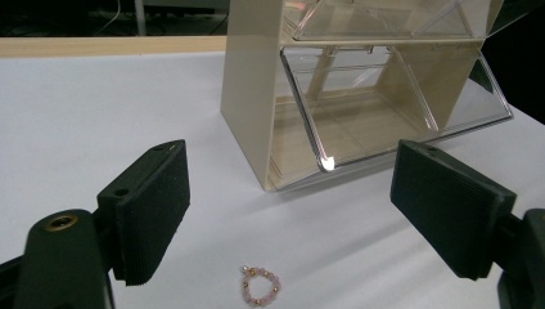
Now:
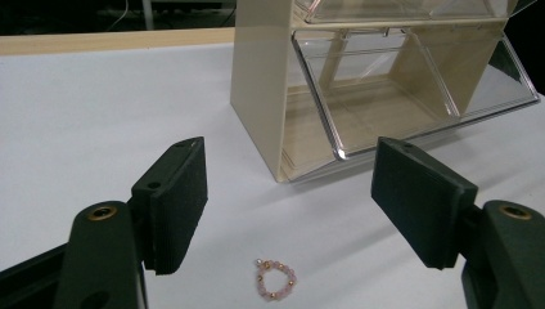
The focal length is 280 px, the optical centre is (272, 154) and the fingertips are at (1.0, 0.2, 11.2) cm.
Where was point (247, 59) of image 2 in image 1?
[238, 70]
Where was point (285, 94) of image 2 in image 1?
[274, 104]
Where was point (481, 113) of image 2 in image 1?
[461, 128]
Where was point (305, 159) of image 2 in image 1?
[292, 168]
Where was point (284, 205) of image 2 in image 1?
[271, 213]
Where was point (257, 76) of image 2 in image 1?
[247, 86]
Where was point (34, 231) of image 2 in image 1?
[19, 236]
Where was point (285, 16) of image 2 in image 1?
[275, 31]
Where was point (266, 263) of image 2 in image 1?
[251, 270]
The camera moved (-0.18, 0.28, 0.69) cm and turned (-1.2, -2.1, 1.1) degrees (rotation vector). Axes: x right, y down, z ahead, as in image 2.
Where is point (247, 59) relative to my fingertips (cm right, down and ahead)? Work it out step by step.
Same point in image 1: (238, 70)
Lens distortion: small
Without the rotation = (238, 70) rotated by (1.2, 2.1, -1.1) degrees = (247, 64)
Parallax in y = 64 - 59 = 5 px, too small to triangulate
Depth by eye ≈ 25.8 cm
Right of the camera = (x - centre x) × depth / focal length = (247 - 272) × 25.8 / 280 = -2.3 cm
Down from the camera = (y - centre y) × depth / focal length = (59 - 154) × 25.8 / 280 = -8.8 cm
Offset = (right, down, depth) - fingertips = (-2.3, -8.8, 25.8) - (1.0, 0.2, 11.2) = (-3.3, -9.0, 14.6) cm
If I closed now, would that point be between the fingertips? no
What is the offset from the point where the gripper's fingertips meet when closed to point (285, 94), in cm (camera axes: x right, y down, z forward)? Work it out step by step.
Same point in image 1: (274, 104)
Lens distortion: small
Without the rotation = (274, 104) rotated by (1.2, 2.1, -1.1) degrees = (283, 98)
Parallax in y = 98 - 94 = 4 px, too small to triangulate
Depth by eye ≈ 21.1 cm
Right of the camera = (x - centre x) × depth / focal length = (285 - 272) × 21.1 / 280 = 1.0 cm
Down from the camera = (y - centre y) × depth / focal length = (94 - 154) × 21.1 / 280 = -4.5 cm
Offset = (right, down, depth) - fingertips = (1.0, -4.5, 21.1) - (1.0, 0.2, 11.2) = (0.0, -4.7, 9.9) cm
If I closed now, would that point be between the fingertips? no
